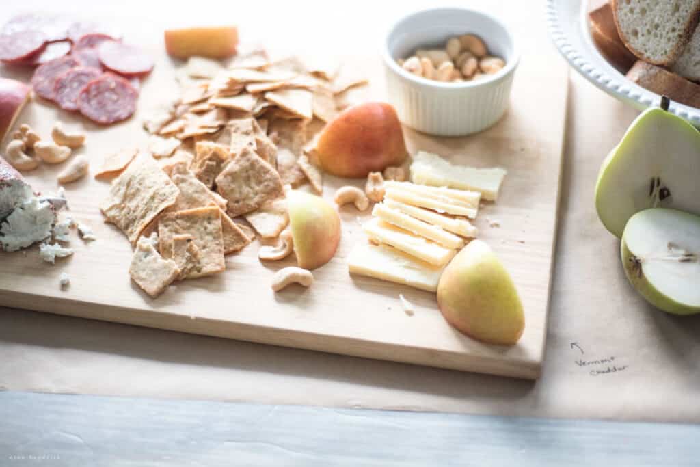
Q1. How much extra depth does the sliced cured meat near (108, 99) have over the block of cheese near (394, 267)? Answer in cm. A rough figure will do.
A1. 12

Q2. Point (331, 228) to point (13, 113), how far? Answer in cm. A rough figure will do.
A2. 26

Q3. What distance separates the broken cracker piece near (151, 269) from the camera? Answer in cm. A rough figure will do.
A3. 70

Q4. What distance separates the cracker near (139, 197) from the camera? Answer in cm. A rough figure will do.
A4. 73

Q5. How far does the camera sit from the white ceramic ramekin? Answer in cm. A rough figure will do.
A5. 76

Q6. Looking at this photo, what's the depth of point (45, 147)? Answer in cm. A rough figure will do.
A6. 77

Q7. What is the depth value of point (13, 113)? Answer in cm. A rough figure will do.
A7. 81

